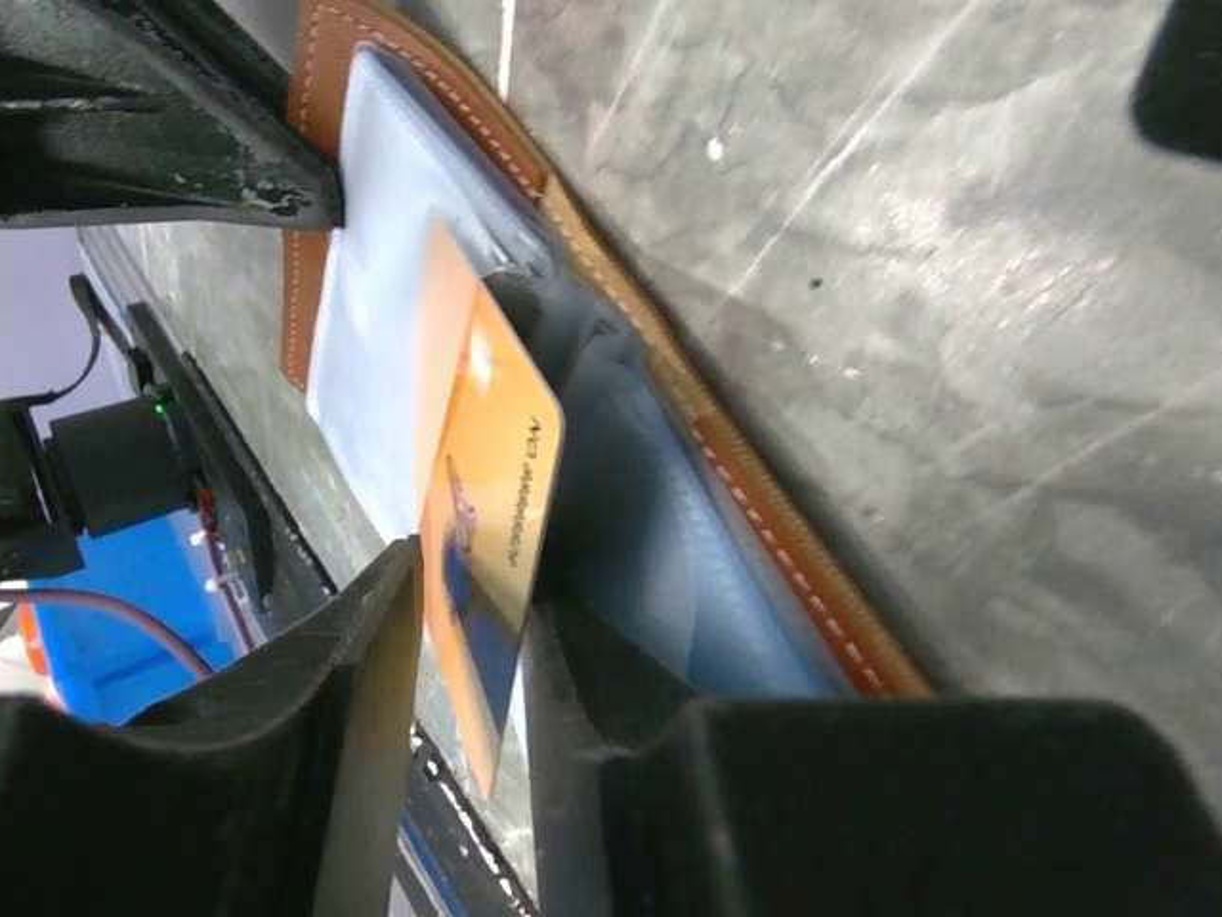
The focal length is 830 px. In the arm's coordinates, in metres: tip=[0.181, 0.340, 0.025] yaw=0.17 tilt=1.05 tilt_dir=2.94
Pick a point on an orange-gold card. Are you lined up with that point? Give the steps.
Orange-gold card: at (489, 486)
Spot straight below the gripper: (542, 531)
Offset right in the picture ≈ 0.016 m, after correcting for the viewing angle (in raw pixels, the point is left of the landing spot)
Offset up in the picture ≈ 0.026 m
Picture right, in the arm's axes = (cos(yaw), sin(yaw)) = (cos(0.17), sin(0.17)) = (0.986, 0.169)
Picture up, in the arm's axes = (-sin(yaw), cos(yaw)) = (-0.169, 0.986)
Move = offset right × picture right + offset up × picture up = 0.016 × (0.986, 0.169) + 0.026 × (-0.169, 0.986) = (0.011, 0.028) m
Target = tip + move = (0.181, 0.340) + (0.011, 0.028) = (0.192, 0.368) m
Length of the move = √(0.011² + 0.028²) = 0.030 m
Lined up (within 0.02 m)? 0.030 ≥ 0.02, so no
